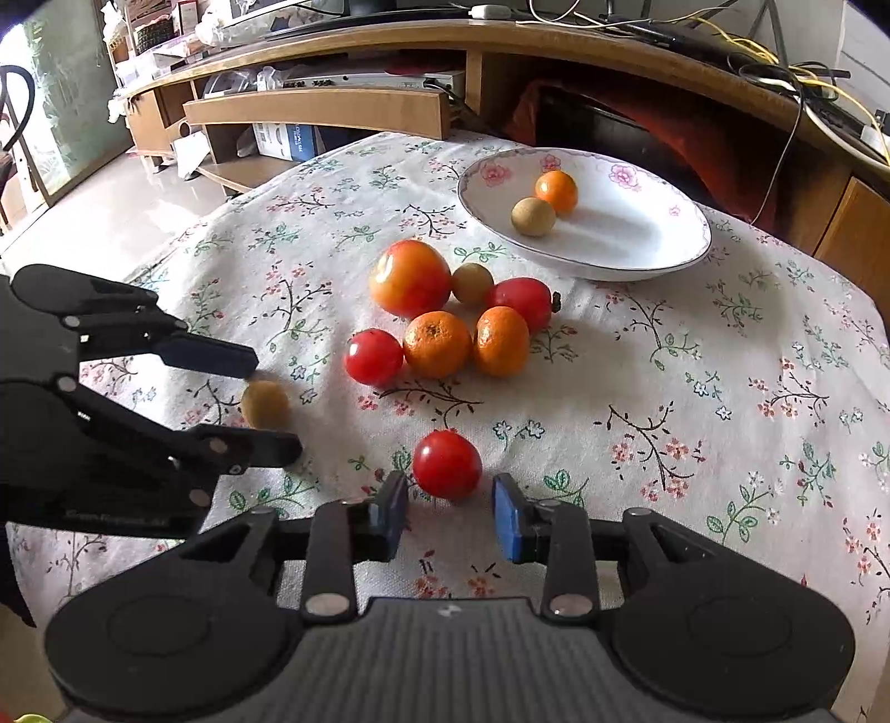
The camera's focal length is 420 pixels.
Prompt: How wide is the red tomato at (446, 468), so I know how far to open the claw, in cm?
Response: 2.7

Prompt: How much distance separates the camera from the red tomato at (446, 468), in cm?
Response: 14.3

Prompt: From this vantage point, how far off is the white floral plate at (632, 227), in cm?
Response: 28.2

